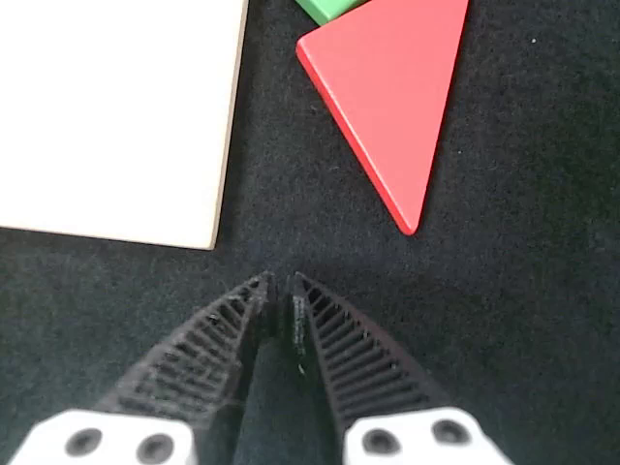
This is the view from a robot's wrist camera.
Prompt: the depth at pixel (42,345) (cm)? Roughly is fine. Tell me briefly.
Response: Maybe 13 cm.

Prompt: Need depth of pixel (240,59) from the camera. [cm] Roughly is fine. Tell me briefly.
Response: 14 cm.

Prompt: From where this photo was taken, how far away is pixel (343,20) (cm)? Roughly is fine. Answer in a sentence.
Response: I'd estimate 14 cm.

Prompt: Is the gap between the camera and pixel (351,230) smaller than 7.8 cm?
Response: no

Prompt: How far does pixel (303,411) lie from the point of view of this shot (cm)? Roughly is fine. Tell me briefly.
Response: Roughly 13 cm.

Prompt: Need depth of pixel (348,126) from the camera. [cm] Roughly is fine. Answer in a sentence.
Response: It's about 14 cm away.

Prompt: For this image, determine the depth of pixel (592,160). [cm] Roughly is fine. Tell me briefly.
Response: Maybe 14 cm.

